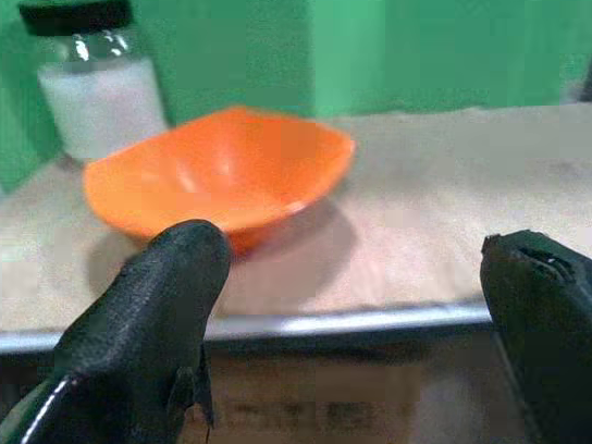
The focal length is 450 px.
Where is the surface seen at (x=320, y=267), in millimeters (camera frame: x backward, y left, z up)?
(-312, -17, -32)

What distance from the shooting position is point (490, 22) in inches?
18.45

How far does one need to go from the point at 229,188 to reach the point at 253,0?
213 millimetres

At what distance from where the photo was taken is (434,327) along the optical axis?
0.837ft

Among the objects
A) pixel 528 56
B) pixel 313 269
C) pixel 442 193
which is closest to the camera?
pixel 313 269

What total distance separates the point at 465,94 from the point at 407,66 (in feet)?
0.261

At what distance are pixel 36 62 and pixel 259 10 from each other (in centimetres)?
22.1

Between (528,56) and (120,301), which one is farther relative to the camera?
(528,56)

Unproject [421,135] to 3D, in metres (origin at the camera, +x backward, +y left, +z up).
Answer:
(-0.476, -0.137, 0.094)

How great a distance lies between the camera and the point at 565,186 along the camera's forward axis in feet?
1.196

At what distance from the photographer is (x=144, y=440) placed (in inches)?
2.58

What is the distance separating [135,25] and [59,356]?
0.498 m

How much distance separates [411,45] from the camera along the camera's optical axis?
1.590ft

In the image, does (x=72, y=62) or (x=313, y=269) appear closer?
(x=313, y=269)

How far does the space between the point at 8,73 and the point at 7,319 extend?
25.8cm

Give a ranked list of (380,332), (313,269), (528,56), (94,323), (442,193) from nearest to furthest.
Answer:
1. (94,323)
2. (380,332)
3. (313,269)
4. (442,193)
5. (528,56)

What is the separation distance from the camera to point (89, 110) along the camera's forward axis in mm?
424

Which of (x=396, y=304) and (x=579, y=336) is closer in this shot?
(x=579, y=336)

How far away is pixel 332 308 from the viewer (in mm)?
278

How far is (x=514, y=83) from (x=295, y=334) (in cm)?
42.3

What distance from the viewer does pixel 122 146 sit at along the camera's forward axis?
453mm

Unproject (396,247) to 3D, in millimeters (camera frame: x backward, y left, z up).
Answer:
(-319, -73, -18)

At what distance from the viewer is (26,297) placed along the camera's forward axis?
12.11 inches
